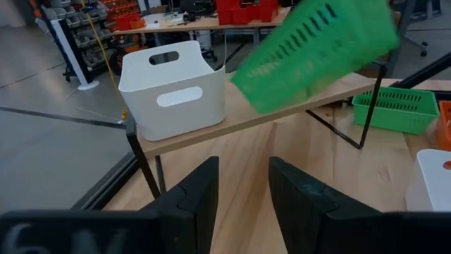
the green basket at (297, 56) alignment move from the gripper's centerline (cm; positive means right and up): (6, 5)
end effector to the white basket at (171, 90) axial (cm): 17
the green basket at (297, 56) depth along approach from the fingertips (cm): 16
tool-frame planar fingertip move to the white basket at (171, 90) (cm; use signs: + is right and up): (-8, 1)
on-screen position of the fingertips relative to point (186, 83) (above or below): below
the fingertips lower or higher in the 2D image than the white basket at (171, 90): lower
